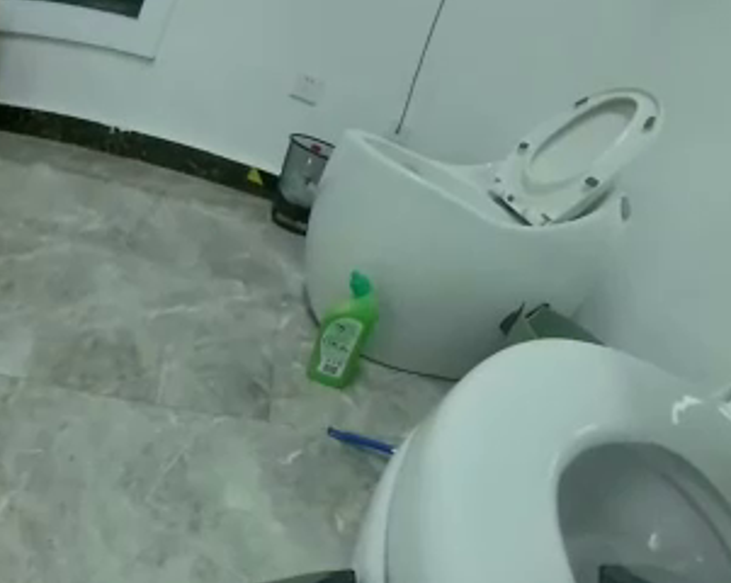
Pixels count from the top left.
> Is the point at [508, 168] at less than 140 cm from the camera? (Y/N)
Y.
> How far into the scene is the green bottle, counting from the camera? (in centimetres)
If something is missing from the image, reply skip.
About 67 cm.
> Please tell me the depth of the point at [639, 110] as seen from the camera. (in centimetres)
About 65 cm.
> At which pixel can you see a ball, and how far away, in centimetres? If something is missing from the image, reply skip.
skip
